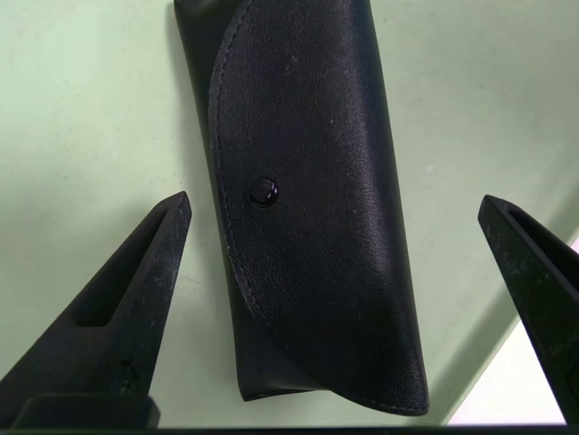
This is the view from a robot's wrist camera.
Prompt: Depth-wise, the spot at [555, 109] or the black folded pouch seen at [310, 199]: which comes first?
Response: black folded pouch seen at [310, 199]

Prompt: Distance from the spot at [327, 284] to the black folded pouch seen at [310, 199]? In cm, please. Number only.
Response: 2.9

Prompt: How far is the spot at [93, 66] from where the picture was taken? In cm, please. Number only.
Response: 15.9

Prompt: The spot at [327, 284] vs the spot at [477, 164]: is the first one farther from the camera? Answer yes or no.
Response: no

